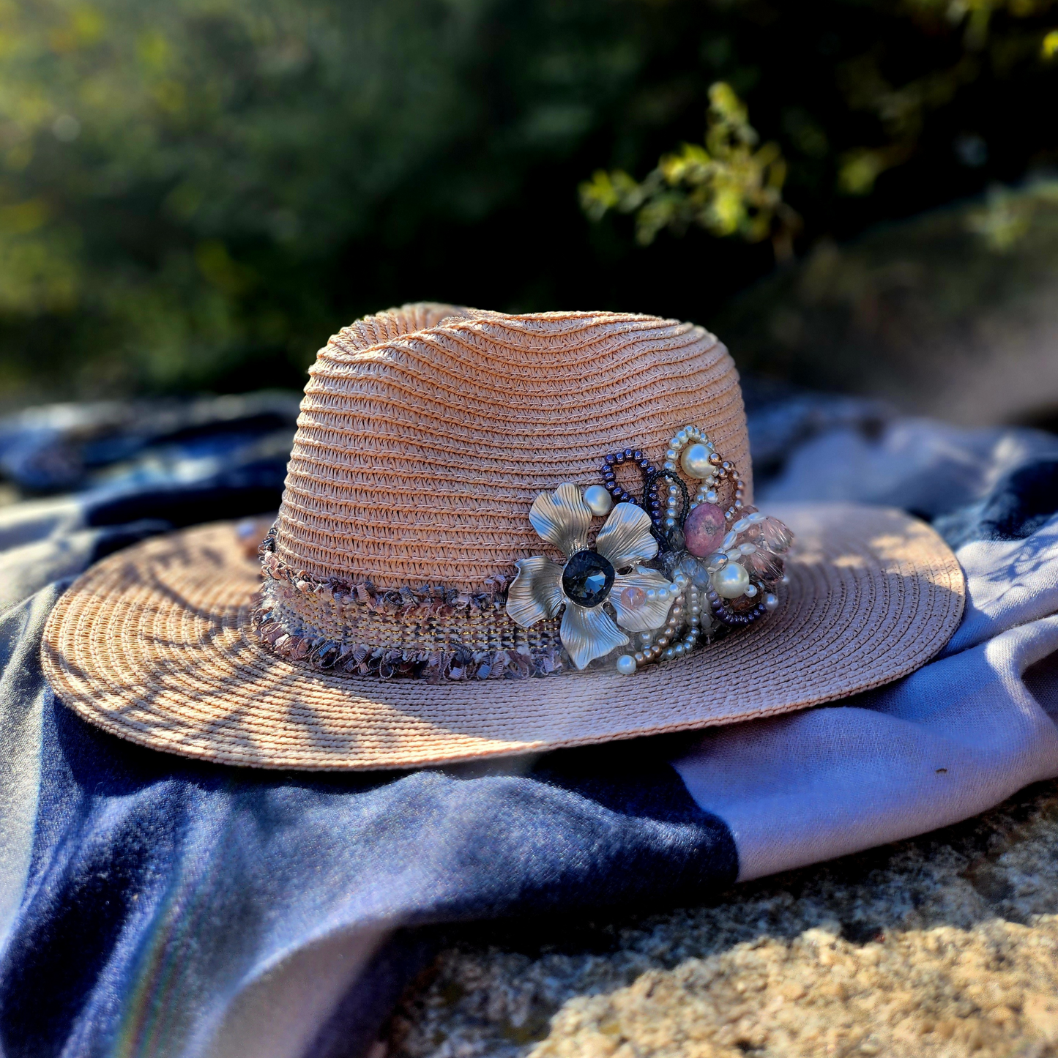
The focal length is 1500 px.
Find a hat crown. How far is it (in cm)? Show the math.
Pixel: (482, 435)
Edges: (283, 498), (728, 354)
Span in pixels = √((728 − 283)² + (498 − 354)²) = 468 px
Actual span ≈ 18.2 cm
Depth = focal length × actual span ÷ span in pixels = 1500 × 18.2 ÷ 468 = 58.3 cm
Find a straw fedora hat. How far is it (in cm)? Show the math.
Pixel: (499, 565)
Edges: (49, 622), (925, 527)
Span in pixels = √((925 − 49)² + (622 − 527)²) = 881 px
Actual span ≈ 34.3 cm
Depth = focal length × actual span ÷ span in pixels = 1500 × 34.3 ÷ 881 = 58.4 cm
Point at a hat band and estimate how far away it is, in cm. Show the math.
Pixel: (592, 591)
Edges: (271, 646), (791, 535)
Span in pixels = √((791 − 271)² + (646 − 535)²) = 532 px
Actual span ≈ 20.7 cm
Depth = focal length × actual span ÷ span in pixels = 1500 × 20.7 ÷ 532 = 58.4 cm
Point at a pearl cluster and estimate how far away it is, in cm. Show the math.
Pixel: (694, 572)
Edges: (692, 427), (709, 630)
Span in pixels = √((709 − 692)² + (630 − 427)²) = 204 px
Actual span ≈ 8.0 cm
Depth = focal length × actual span ÷ span in pixels = 1500 × 8.0 ÷ 204 = 58.8 cm
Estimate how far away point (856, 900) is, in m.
0.501
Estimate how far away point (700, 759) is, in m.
0.536
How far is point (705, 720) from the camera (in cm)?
52.7
